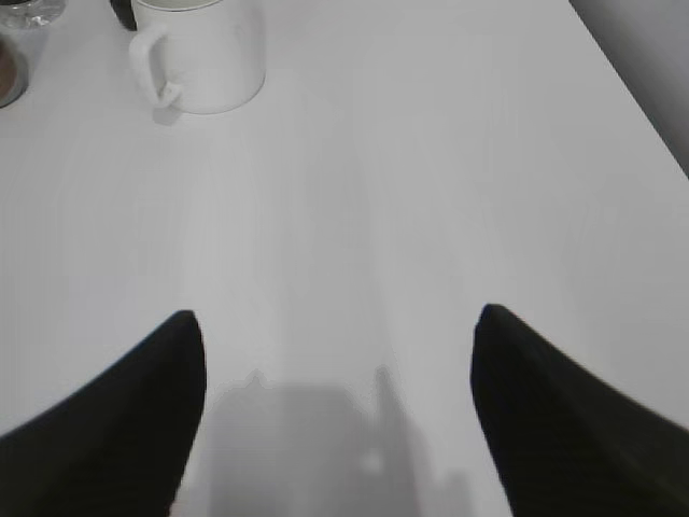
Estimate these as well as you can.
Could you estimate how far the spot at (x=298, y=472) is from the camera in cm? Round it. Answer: 26 cm.
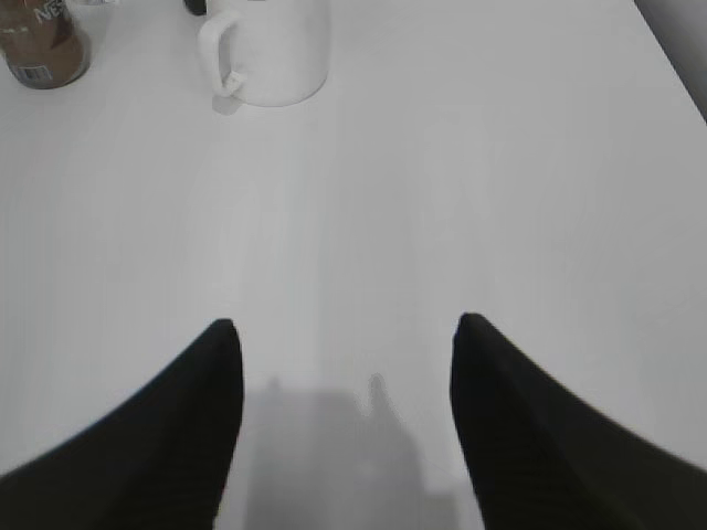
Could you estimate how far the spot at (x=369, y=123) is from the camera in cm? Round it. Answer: 40 cm.
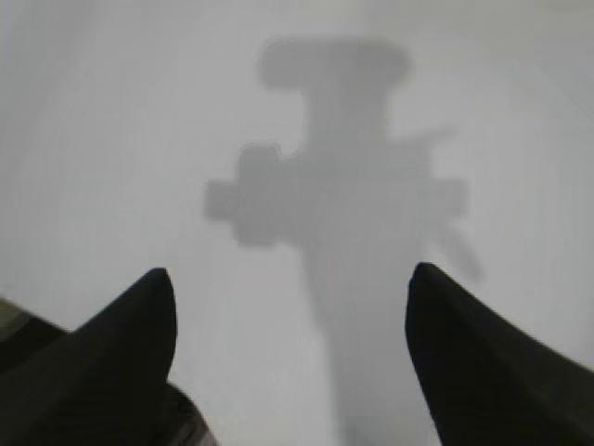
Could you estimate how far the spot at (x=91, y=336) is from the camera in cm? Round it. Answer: 8 cm.
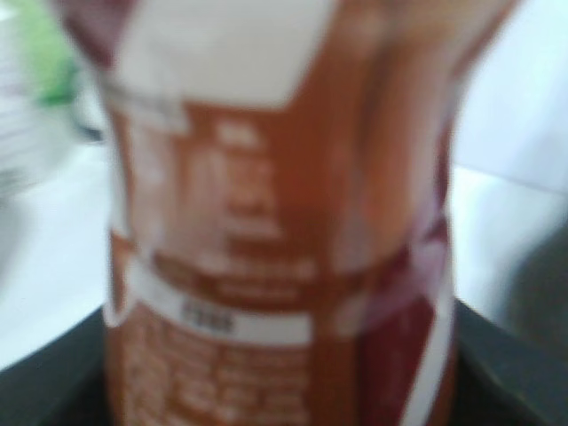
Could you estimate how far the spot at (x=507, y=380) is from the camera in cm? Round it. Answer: 6 cm.
